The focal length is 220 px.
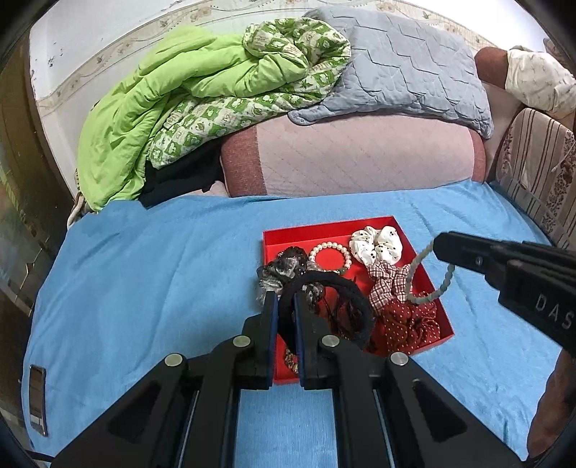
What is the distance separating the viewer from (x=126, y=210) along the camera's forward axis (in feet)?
1.480

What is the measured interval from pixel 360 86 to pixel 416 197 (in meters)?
0.292

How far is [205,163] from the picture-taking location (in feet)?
1.682

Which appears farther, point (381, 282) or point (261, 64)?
point (261, 64)

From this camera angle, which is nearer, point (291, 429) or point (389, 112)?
point (291, 429)

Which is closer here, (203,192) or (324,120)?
(324,120)

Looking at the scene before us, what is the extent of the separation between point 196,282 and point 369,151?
452 millimetres

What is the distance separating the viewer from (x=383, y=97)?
15.20 inches

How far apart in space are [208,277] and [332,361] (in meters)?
0.309

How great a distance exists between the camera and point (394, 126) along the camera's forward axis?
1.446ft

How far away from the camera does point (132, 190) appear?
1.565 ft

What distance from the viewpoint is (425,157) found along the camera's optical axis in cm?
45.8

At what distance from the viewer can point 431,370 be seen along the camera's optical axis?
0.207 m

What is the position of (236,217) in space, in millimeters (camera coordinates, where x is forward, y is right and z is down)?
(453, -104, -48)

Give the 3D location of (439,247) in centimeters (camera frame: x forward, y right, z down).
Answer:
(11.6, 9.7, 0.4)

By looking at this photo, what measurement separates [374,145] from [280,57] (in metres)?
0.289

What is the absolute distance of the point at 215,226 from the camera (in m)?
0.436

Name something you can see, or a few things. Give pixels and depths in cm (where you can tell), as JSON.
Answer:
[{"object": "plaid scrunchie", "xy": [386, 283], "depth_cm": 27.7}, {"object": "phone", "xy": [37, 400]}, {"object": "black hair tie", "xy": [354, 306]}, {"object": "blue sheet", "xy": [143, 269], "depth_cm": 35.4}, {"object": "red tray", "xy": [268, 239], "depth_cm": 37.3}, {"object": "pink bolster", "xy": [360, 154], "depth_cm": 46.1}]
